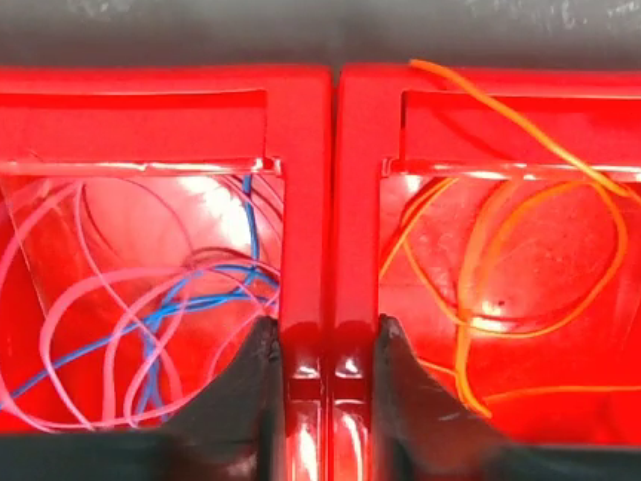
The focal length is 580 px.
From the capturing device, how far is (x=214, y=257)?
187 mm

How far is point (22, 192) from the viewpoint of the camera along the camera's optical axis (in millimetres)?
180

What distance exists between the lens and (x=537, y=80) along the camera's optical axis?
0.441ft

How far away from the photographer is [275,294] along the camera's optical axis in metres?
0.19

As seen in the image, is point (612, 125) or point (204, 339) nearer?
point (612, 125)

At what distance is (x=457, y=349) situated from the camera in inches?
8.04

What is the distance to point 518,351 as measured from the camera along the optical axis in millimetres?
204

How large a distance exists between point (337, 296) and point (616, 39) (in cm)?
11.0

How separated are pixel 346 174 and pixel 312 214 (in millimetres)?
12

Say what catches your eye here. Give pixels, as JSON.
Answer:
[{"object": "orange cable", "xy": [560, 272]}]

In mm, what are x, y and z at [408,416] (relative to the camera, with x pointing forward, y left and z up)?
(87, -13, -27)

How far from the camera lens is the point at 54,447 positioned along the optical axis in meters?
0.04

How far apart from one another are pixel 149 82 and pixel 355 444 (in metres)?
0.10

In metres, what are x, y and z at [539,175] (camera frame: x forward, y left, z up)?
(0.132, -0.050, 0.015)

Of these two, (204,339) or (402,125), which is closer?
(402,125)

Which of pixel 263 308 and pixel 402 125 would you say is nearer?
pixel 402 125

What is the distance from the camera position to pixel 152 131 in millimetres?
134

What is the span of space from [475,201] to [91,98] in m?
0.11
